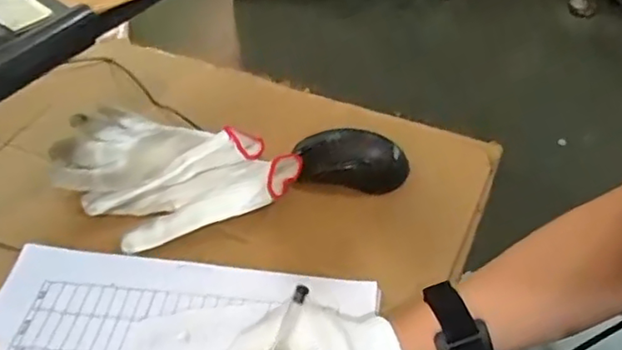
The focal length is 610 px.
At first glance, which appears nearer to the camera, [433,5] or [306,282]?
[306,282]

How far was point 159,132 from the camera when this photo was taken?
60.9cm

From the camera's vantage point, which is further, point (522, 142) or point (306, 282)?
point (522, 142)

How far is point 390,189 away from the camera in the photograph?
56.9 cm

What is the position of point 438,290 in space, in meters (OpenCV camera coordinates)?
(0.091, 0.082, 0.431)

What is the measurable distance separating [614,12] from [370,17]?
761 mm

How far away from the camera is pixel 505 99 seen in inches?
76.79

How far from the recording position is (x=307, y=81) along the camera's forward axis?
2046 millimetres

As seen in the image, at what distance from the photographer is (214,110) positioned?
68.0cm

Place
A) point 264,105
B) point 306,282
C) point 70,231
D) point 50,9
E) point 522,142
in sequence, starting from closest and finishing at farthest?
1. point 50,9
2. point 306,282
3. point 70,231
4. point 264,105
5. point 522,142

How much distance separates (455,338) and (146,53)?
0.508m

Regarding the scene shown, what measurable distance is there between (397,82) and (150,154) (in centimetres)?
156.8

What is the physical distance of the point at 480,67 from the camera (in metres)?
1.986

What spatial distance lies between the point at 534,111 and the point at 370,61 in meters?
0.568

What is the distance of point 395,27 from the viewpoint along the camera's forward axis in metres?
2.026

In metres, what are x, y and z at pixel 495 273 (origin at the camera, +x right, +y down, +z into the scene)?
(0.128, 0.069, 0.416)

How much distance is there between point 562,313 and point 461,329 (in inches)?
2.77

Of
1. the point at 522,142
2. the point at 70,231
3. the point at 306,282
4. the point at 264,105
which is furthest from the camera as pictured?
the point at 522,142

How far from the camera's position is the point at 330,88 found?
2.050 meters

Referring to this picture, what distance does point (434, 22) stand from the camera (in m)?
2.023

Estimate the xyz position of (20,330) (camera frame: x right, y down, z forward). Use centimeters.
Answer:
(-21.9, 11.7, 47.8)

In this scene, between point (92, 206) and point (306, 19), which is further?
point (306, 19)

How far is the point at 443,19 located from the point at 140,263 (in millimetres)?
1726
